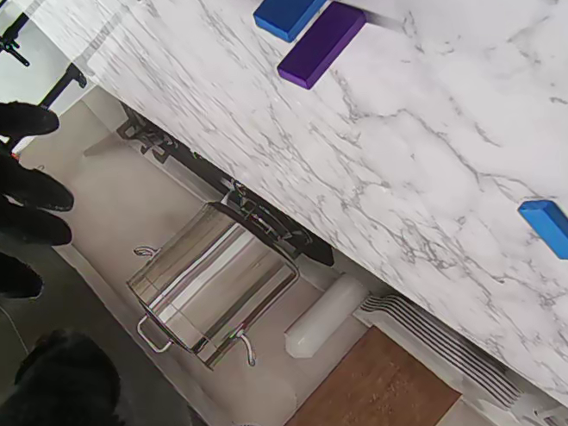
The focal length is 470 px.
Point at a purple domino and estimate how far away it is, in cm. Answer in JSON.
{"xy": [339, 23], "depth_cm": 22.2}
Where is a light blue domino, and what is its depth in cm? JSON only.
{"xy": [542, 213], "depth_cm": 24.7}
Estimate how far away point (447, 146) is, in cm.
26.8
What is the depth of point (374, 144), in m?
0.333
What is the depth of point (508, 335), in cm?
50.4
